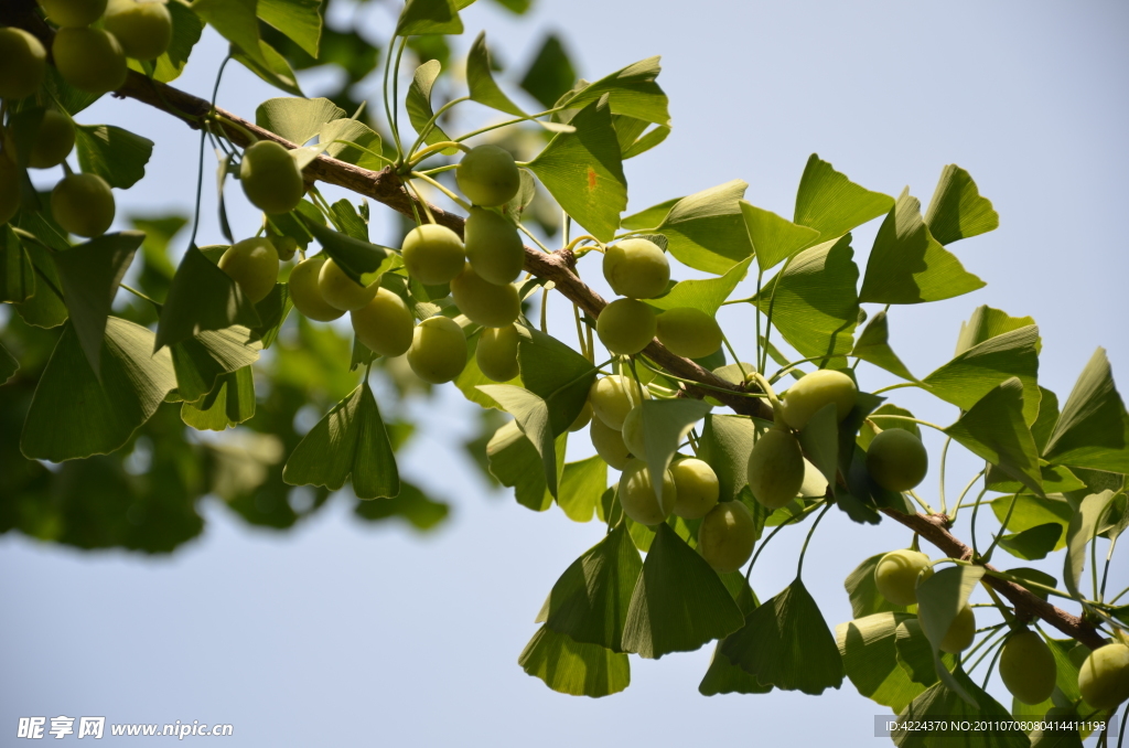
lens-to-round fruit at 776,468 distance (cm) = 30.6
the ginkgo fruit at 494,246 observed depth (cm) = 29.6
measured depth of the green leaf at 93,401 (cm) = 33.6
depth difference (the surface at 150,387 farther than the surface at 157,28) (cm) = 5.0
camera range to the surface at 374,181 (cm) = 32.4
measured depth of the surface at 382,487 (cm) = 39.1
dist the surface at 150,387 to the ginkgo fruit at 494,246 (cm) = 12.9
